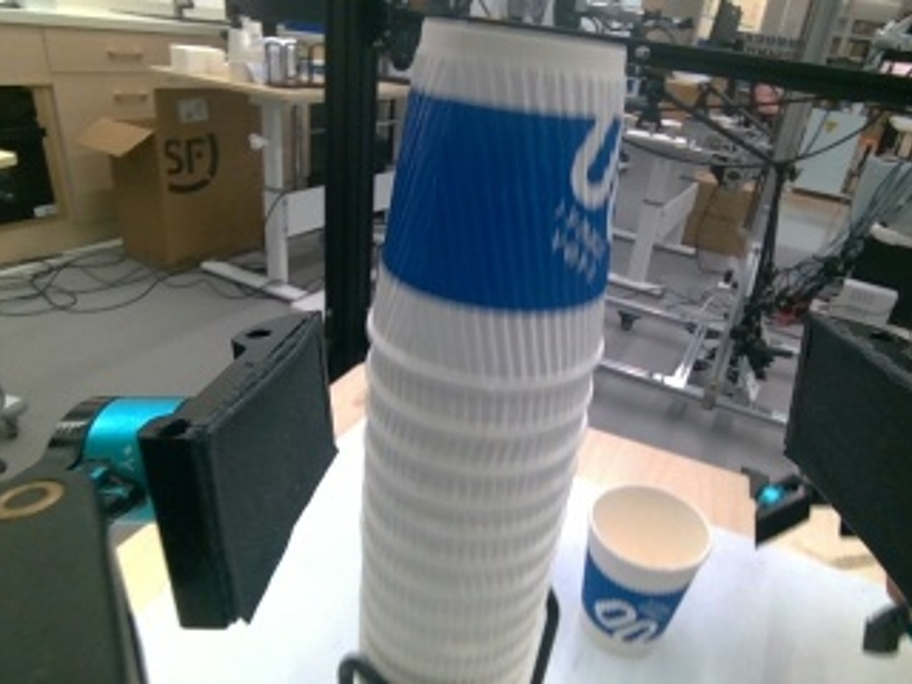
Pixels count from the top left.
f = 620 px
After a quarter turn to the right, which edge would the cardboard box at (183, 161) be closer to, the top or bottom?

top

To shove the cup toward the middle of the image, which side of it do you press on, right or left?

right

